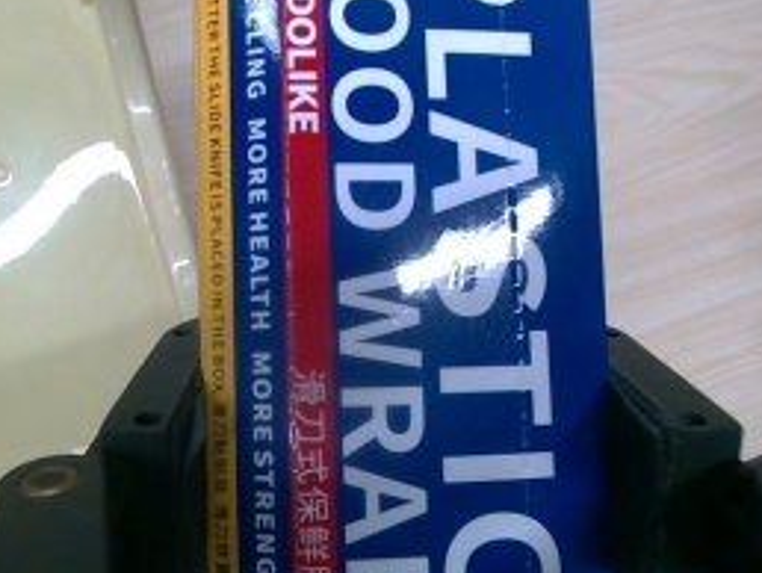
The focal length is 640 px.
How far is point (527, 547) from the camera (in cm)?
8.1
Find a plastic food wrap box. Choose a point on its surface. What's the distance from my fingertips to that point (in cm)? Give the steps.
Where the fingertips would meet: pixel (383, 358), depth ≈ 11.2 cm
Plastic food wrap box: pixel (438, 323), depth ≈ 8.3 cm
Ahead = object depth − fingertip depth = 8.3 − 11.2 = -2.9 cm
Right of the fingertips ≈ 0.4 cm
Down from the fingertips ≈ -0.6 cm
Total distance = √(ahead² + right² + down²) = √((-2.9)² + 0.4² + (-0.6)²) = 3.0 cm
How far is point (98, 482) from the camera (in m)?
0.066
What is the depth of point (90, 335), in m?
0.328
